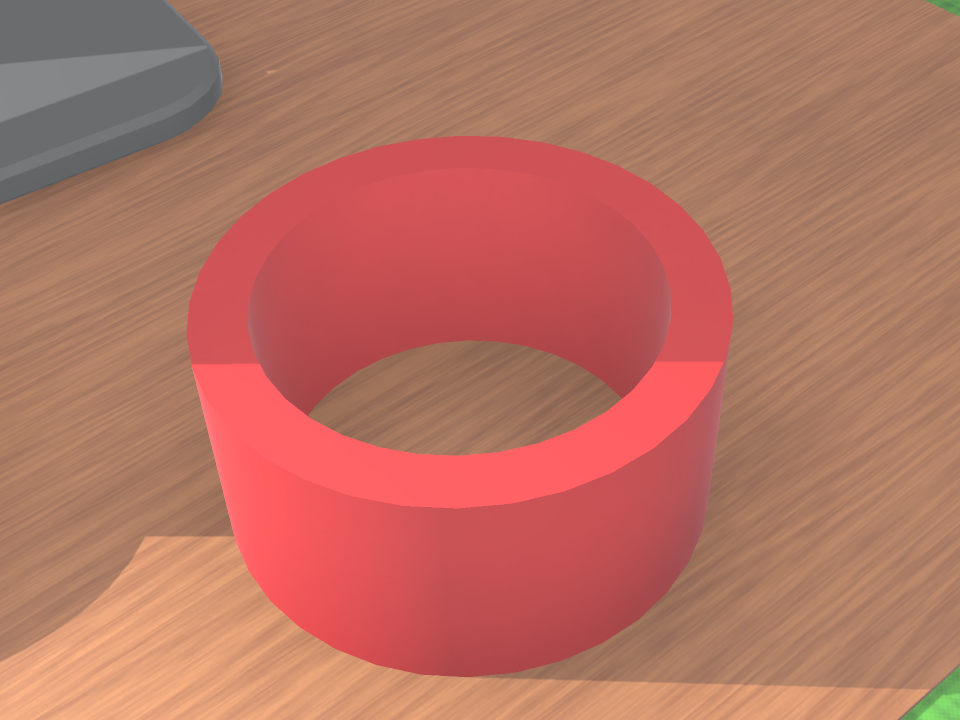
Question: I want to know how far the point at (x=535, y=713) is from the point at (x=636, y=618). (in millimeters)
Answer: 27 millimeters

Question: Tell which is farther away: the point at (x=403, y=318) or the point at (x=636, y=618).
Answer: The point at (x=403, y=318)

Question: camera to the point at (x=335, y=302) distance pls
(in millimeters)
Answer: 286 millimeters

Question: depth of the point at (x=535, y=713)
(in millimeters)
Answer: 243 millimeters

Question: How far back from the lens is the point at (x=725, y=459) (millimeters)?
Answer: 283 millimeters

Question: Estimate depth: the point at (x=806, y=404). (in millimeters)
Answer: 293 millimeters

